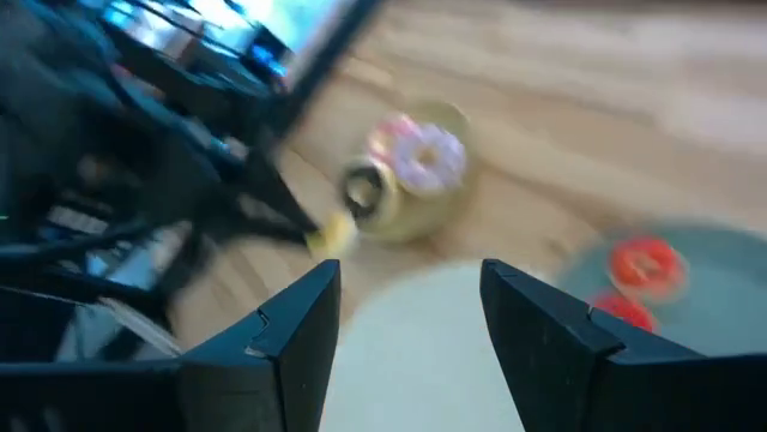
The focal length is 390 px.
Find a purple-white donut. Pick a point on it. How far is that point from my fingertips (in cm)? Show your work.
Where the fingertips would meet: pixel (419, 280), depth ≈ 10.9 cm
Purple-white donut: pixel (429, 175), depth ≈ 43.7 cm
Ahead = object depth - fingertip depth = 43.7 - 10.9 = 32.8 cm
Right of the fingertips ≈ 4.3 cm
Down from the fingertips ≈ -6.1 cm
Distance = √(ahead² + right² + down²) = √(32.8² + 4.3² + (-6.1)²) = 33.6 cm
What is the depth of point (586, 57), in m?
0.421
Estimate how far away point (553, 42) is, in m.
0.455
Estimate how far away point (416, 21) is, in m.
0.628
